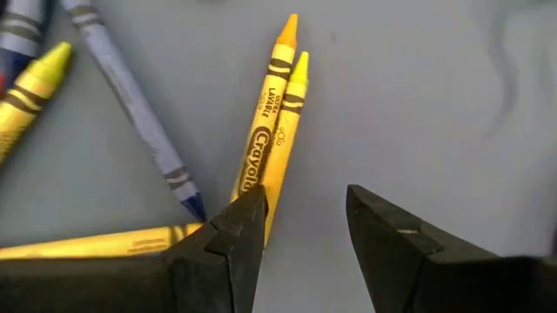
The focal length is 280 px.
Prompt: is the blue crayon at (130, 96) closer than 6.5 inches to the camera
Return a boolean.
Response: true

Prompt: Less than 2 inches from the camera: is that where point (209, 79) is? Return a boolean.
Response: false

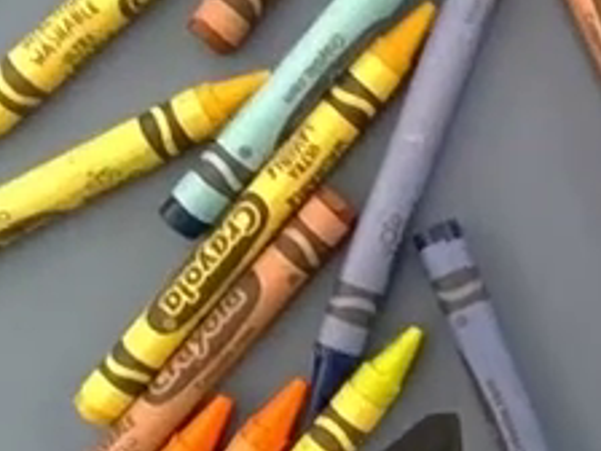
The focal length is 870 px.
Prompt: is the crayons at (323, 68) closer than 4.8 inches to the camera
Return a boolean.
Response: false

Prompt: Less than 9 inches from the camera: is that where point (588, 369) is? Return a boolean.
Response: true

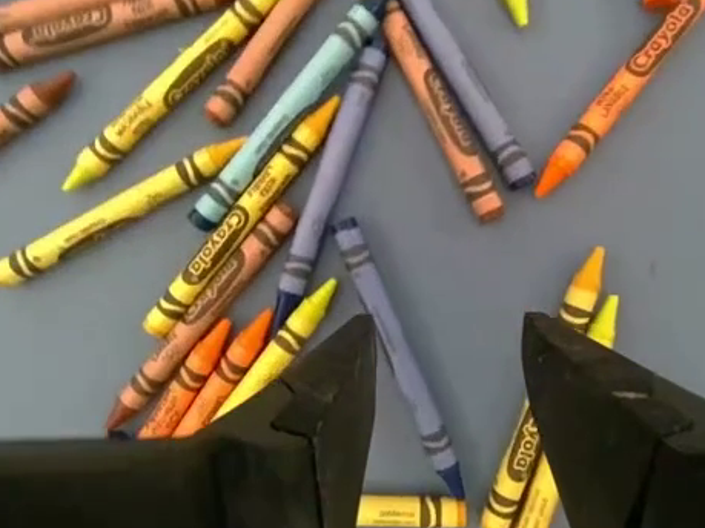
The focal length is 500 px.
Prompt: is the crayons at (330, 163) closer than 12 inches to the camera
Return a boolean.
Response: true

Prompt: Less than 10 inches from the camera: is that where point (291, 292) is? Return a boolean.
Response: true

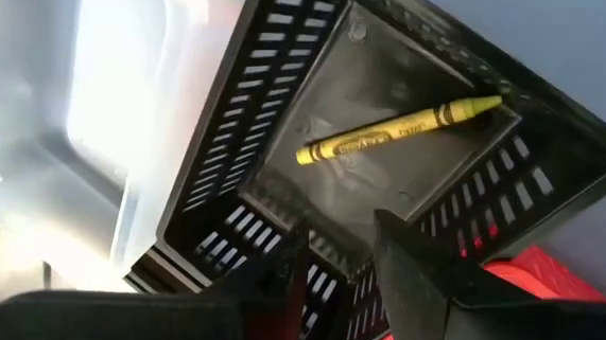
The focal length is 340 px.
Prompt: is the black slotted bin at (275, 111) closer than 4 inches to the camera
Return a boolean.
Response: false

Prompt: Less than 20 inches from the camera: is that where point (140, 247) is? Return a boolean.
Response: true

